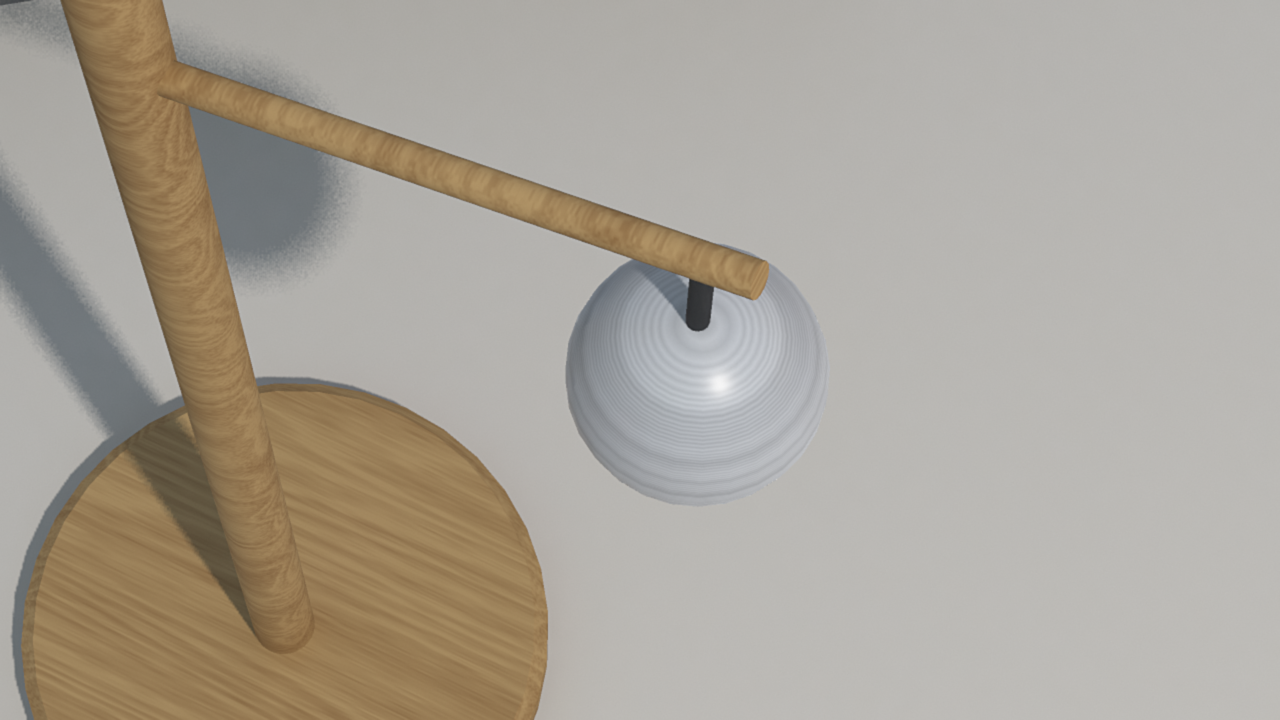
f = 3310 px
How far off is the spot at [1004, 595] from whoever took this picture? Tell me briefly.
The depth of the spot at [1004, 595] is 74.8 centimetres.
How far off is the ball at [695, 385] from whoever took this picture? Tell me briefly.
The depth of the ball at [695, 385] is 45.3 centimetres.
How far off is the spot at [188, 37] from whoever took this picture? Tell me briefly.
The depth of the spot at [188, 37] is 79.4 centimetres.
How far off is the spot at [248, 133] from whoever took this picture? Tell me briefly.
The depth of the spot at [248, 133] is 78.6 centimetres.
